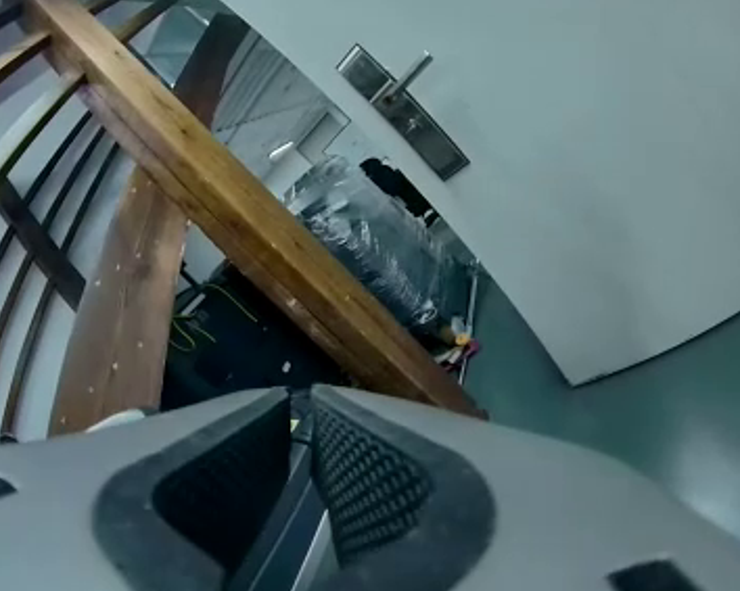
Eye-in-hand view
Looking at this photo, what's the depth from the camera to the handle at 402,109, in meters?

0.583 m

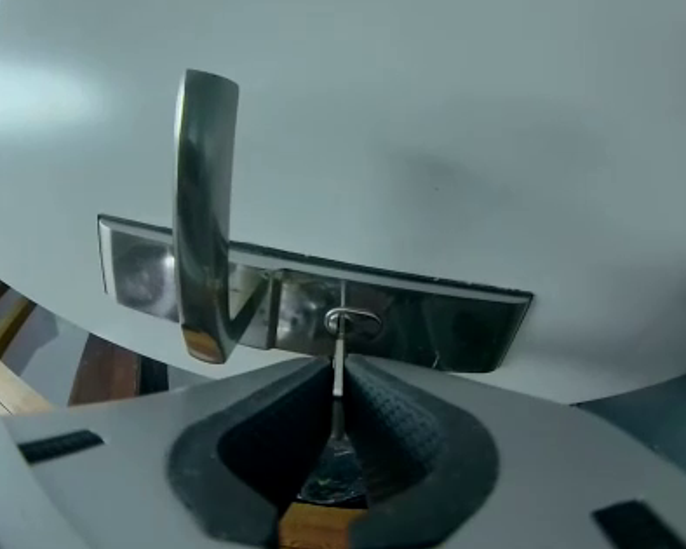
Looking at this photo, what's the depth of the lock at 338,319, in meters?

0.178 m

